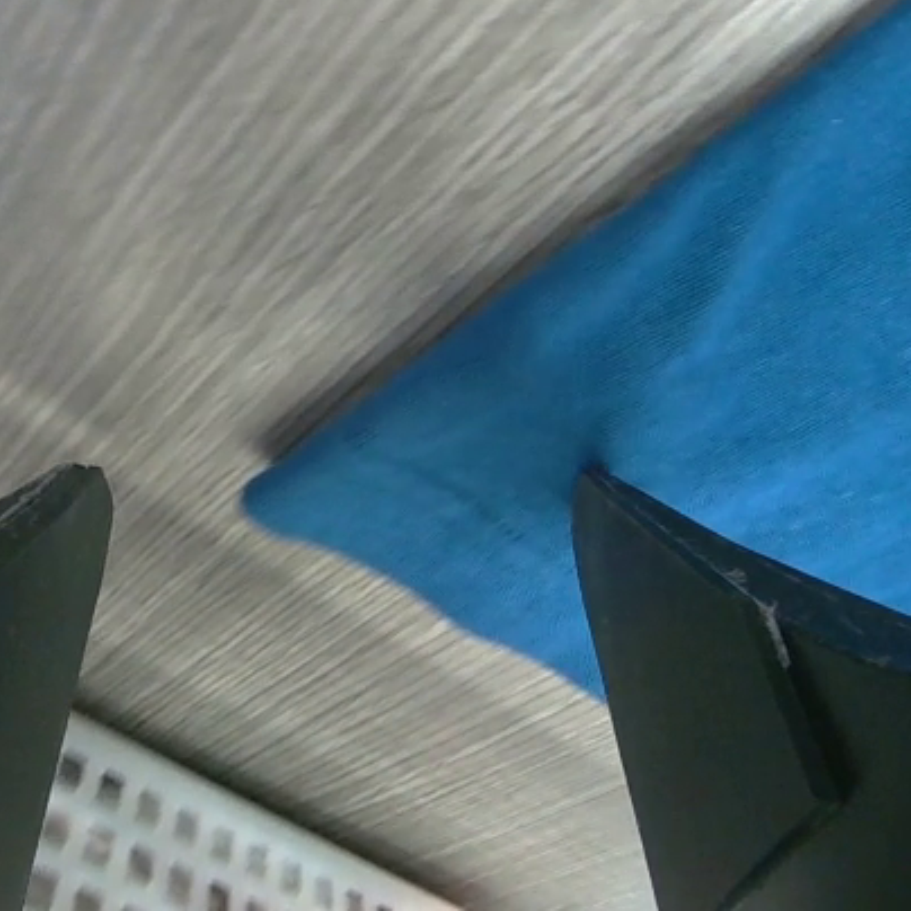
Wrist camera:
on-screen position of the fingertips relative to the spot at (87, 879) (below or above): above
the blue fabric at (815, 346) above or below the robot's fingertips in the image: above
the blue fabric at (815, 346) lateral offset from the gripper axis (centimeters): 7 to the right
